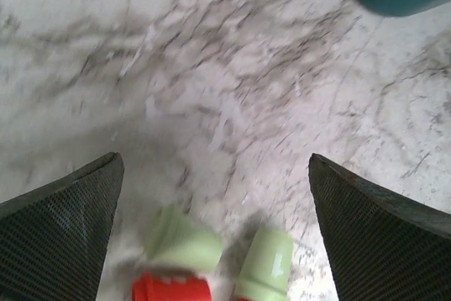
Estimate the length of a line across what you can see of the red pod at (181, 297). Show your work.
Real size ≈ 4.5 cm
Endpoints: (132, 297), (211, 297)
Apparent size = 211 - 132 = 79 px
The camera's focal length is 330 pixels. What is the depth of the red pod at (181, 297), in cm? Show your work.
Distance from the camera = focal length * real size / apparent size = 330 * 4.5 / 79 = 18.8 cm
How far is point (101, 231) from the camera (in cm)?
12.2
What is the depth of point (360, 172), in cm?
25.3
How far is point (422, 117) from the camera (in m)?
0.275
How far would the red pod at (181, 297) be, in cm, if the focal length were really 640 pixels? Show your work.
Distance from the camera = focal length * real size / apparent size = 640 * 4.5 / 79 = 36.5 cm
